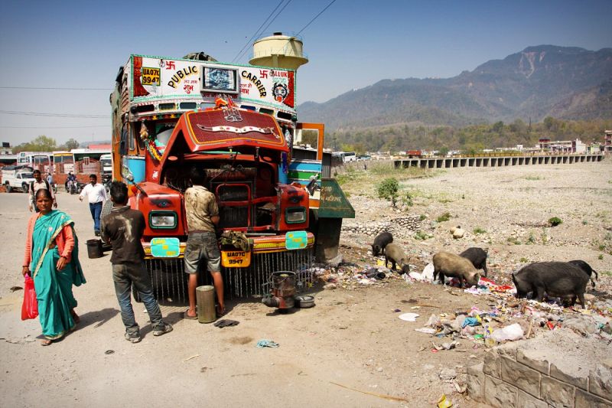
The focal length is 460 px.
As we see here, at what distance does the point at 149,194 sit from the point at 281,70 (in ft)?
12.6

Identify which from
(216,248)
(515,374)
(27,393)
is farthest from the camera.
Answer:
(216,248)

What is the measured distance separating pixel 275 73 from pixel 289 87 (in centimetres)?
39

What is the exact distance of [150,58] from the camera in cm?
767

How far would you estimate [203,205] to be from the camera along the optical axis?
5.90 meters

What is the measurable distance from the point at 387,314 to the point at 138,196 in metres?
3.72

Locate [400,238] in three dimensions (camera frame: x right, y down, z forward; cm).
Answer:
(356, 130, 1744)

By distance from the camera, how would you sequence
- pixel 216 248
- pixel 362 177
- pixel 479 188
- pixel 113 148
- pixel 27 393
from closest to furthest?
pixel 27 393 < pixel 216 248 < pixel 113 148 < pixel 479 188 < pixel 362 177

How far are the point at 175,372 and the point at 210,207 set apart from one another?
2099 millimetres

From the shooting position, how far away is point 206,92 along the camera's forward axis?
8.00 metres

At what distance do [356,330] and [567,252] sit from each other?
1202cm

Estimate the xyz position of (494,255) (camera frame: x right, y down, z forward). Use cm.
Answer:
(605, 165, 1484)

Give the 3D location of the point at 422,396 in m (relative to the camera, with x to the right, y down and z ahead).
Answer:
(1.04, 1.72, 4.11)

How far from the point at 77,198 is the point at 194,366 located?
83.1 feet

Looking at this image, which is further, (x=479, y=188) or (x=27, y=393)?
(x=479, y=188)

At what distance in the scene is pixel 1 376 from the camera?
4.64 m

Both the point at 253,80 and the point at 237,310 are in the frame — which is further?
the point at 253,80

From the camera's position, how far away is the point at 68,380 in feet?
15.0

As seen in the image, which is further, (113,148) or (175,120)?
(113,148)

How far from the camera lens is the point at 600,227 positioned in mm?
18344

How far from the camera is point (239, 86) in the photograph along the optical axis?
327 inches

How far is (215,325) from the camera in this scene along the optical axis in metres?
5.89

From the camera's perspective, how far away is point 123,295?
212 inches
